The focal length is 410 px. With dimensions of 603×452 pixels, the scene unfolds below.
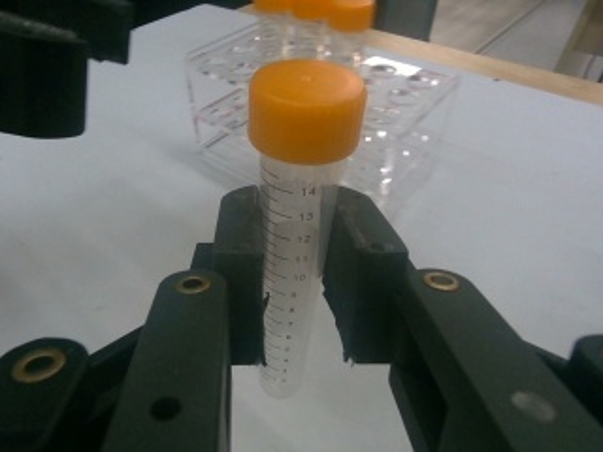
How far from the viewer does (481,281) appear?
230mm

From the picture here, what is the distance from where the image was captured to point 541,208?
275 millimetres

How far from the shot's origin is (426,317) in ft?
0.215

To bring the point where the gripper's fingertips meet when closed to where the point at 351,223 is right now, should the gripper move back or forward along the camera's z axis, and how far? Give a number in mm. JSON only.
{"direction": "back", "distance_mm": 31}

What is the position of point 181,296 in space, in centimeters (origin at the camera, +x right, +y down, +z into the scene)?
(-2.0, 1.2, 6.6)

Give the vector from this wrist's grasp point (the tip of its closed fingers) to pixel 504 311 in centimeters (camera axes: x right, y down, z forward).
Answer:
(10.4, 3.7, 10.5)

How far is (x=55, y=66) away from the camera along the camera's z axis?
0.087m

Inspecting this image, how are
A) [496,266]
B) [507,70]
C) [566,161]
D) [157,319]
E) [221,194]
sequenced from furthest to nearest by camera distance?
1. [507,70]
2. [566,161]
3. [221,194]
4. [496,266]
5. [157,319]

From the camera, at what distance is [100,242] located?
0.790ft

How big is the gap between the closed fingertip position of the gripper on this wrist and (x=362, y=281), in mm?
39

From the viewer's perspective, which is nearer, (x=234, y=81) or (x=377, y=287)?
(x=377, y=287)

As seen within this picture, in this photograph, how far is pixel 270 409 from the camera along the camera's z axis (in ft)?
0.578

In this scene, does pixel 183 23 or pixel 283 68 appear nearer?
pixel 283 68

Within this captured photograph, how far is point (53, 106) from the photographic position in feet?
0.295

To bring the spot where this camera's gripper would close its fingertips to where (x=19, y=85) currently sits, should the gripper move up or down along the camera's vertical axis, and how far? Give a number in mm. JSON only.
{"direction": "up", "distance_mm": 37}

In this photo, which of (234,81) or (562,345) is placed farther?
(234,81)

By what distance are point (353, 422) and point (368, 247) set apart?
127 millimetres

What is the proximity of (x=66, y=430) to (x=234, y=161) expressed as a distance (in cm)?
26.6

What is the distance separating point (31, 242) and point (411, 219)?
0.238m

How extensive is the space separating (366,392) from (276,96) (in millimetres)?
159

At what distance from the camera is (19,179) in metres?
0.281

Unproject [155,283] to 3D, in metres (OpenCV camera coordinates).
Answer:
(-0.081, 0.032, 0.221)

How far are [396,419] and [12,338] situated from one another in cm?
18.7

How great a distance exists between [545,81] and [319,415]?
434mm

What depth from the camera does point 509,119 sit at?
13.88 inches

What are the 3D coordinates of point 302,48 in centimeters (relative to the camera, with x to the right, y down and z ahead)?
(0.0, -9.3, 21.5)

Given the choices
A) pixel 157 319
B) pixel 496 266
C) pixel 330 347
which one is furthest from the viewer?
pixel 496 266
